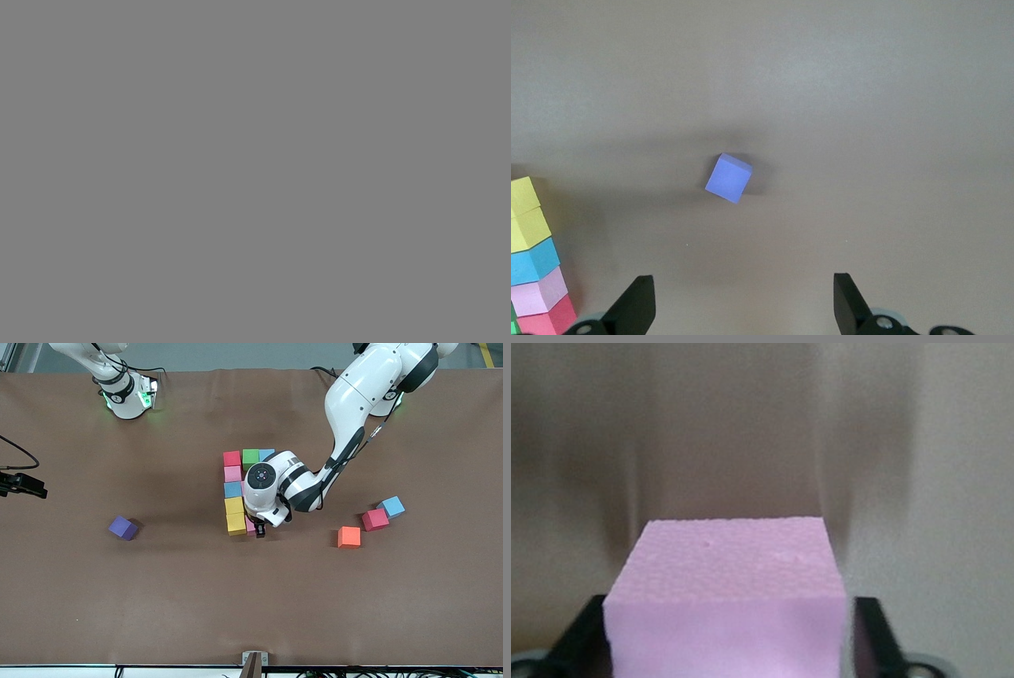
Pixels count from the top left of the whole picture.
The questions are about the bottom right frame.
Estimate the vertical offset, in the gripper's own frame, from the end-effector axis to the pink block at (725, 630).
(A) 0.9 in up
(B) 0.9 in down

(A)

